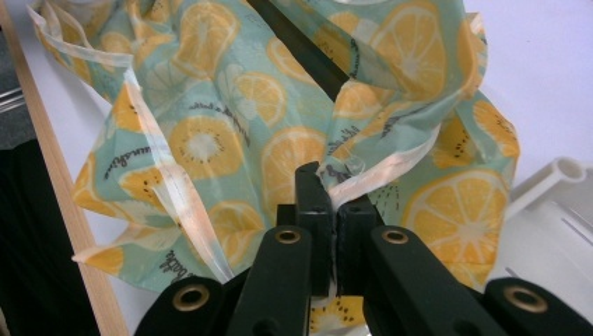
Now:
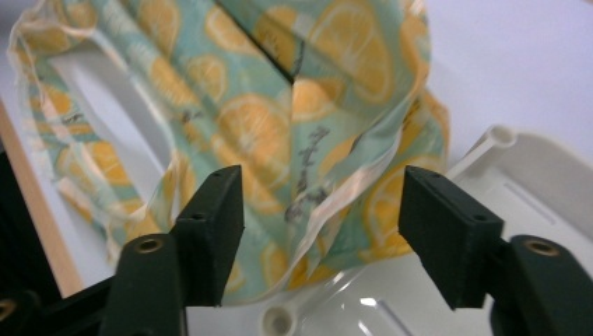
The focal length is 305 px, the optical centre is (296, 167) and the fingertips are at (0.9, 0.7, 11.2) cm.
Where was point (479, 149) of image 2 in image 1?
[545, 182]
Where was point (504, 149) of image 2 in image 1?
[571, 184]
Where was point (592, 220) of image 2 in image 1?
out of view
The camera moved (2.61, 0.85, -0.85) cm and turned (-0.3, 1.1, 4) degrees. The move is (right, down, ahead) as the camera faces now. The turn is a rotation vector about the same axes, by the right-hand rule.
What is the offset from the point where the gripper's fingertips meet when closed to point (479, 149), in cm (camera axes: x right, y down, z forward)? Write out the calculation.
In image 1: (545, 182)
Lens distortion: small
Without the rotation = (545, 182) rotated by (0.3, -1.1, -4) degrees = (536, 163)
Parallax in x = 536 - 479 = 57 px
Pixels from centre = 536 - 296 = 240 px
Depth = (focal length · move right - pixels from centre · move ahead) / parallax = (305 · 2.61 - 240 · (-0.85)) / 57 = (796.05 - (-204)) / 57 = 1000.05 / 57 = 17.5 cm
Right of the camera = (x - centre x) · depth / focal length = (479 - 296) · 17.5 / 305 = 10.5 cm
Down from the camera = (y - centre y) · depth / focal length = (149 - 167) · 17.5 / 305 = -1.0 cm
From the fingertips = (right, down, depth) - fingertips = (10.5, -1.0, 17.5) - (0.9, 0.7, 11.2) = (9.6, -1.7, 6.3) cm
Between the fingers? no
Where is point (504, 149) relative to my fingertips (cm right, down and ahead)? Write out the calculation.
In image 1: (571, 184)
Lens distortion: small
Without the rotation = (571, 184) rotated by (0.3, -1.1, -4) degrees = (561, 163)
Parallax in x = 561 - 504 = 57 px
Pixels from centre = 561 - 296 = 265 px
Depth = (focal length · move right - pixels from centre · move ahead) / parallax = (305 · 2.61 - 265 · (-0.85)) / 57 = (796.05 - (-225.25)) / 57 = 1021.3 / 57 = 17.9 cm
Right of the camera = (x - centre x) · depth / focal length = (504 - 296) · 17.9 / 305 = 12.2 cm
Down from the camera = (y - centre y) · depth / focal length = (149 - 167) · 17.9 / 305 = -1.1 cm
From the fingertips = (right, down, depth) - fingertips = (12.2, -1.1, 17.9) - (0.9, 0.7, 11.2) = (11.3, -1.8, 6.7) cm
Between the fingers? no
